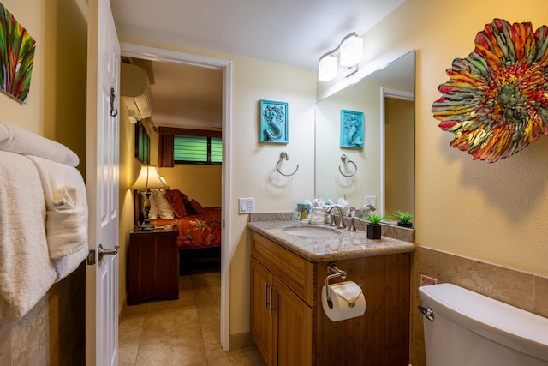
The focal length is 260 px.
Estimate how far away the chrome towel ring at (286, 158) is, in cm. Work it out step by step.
Edge pixels: (279, 154), (297, 171)
Actual span: about 20.6 cm
Span in pixels = sqrt((297 - 279)^2 + (171 - 154)^2) = 25 px
Depth = focal length * actual span / span in pixels = 260 * 20.6 / 25 = 214.2 cm
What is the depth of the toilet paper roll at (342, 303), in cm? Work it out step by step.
Edge pixels: (321, 301), (365, 301)
Actual span: about 18.4 cm
Span in pixels = 365 - 321 = 44 px
Depth = focal length * actual span / span in pixels = 260 * 18.4 / 44 = 108.7 cm
